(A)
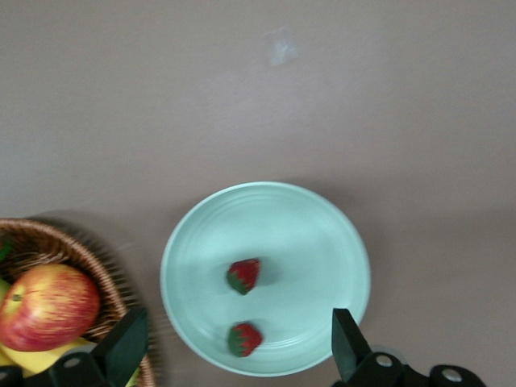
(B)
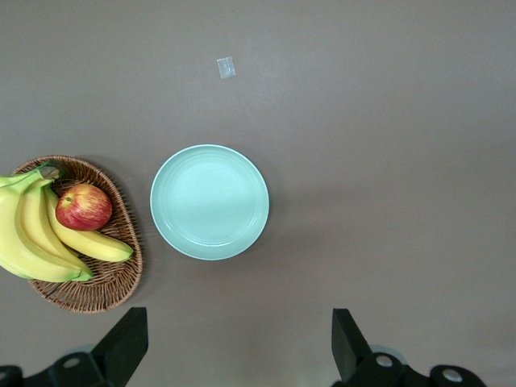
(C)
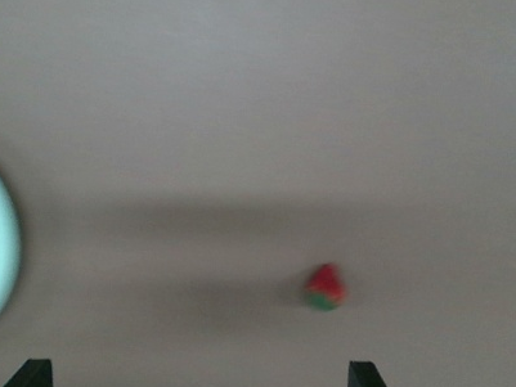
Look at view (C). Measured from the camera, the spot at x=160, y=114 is 393 mm away.
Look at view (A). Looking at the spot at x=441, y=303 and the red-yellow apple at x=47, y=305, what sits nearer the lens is the red-yellow apple at x=47, y=305.
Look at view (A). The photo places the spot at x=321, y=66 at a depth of 286 mm.
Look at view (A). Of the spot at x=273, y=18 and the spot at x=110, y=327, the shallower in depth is the spot at x=273, y=18.
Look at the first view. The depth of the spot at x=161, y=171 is 308 mm.
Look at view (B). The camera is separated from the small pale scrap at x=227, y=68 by 500 mm.
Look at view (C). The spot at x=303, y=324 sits 435 mm from the camera.
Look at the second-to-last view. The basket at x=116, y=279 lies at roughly 558 mm from the camera.
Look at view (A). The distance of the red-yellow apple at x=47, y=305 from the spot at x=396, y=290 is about 323 mm.
